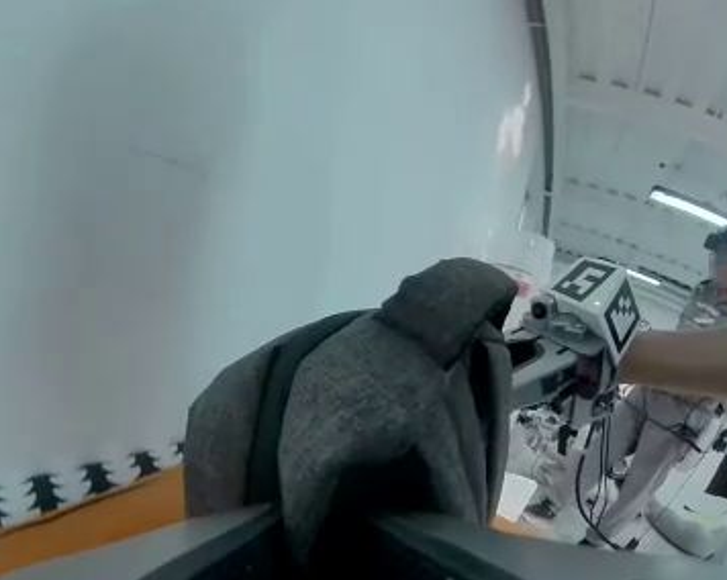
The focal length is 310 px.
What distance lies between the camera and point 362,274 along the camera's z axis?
2.297ft

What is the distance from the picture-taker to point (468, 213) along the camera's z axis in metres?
1.28

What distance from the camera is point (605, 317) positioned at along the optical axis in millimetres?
255

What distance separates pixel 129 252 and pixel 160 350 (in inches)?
5.10

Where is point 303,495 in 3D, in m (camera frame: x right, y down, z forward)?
(-0.016, 0.058, 0.074)

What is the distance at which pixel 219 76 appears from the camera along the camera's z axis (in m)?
0.33

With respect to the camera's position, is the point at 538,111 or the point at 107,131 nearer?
the point at 107,131

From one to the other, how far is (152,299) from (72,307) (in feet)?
0.30

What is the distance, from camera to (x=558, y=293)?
1.022 feet

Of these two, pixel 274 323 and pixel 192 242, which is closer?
pixel 192 242

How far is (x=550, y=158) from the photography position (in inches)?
129.01

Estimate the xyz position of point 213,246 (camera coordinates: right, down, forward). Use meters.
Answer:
(-0.193, -0.063, 0.378)

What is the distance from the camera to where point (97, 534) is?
0.17m

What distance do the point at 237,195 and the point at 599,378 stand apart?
46.5 cm

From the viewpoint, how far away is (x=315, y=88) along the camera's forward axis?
0.46m

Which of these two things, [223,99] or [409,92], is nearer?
[223,99]

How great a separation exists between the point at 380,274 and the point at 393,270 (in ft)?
0.21

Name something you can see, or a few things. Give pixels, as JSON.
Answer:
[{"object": "wall", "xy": [80, 97]}]
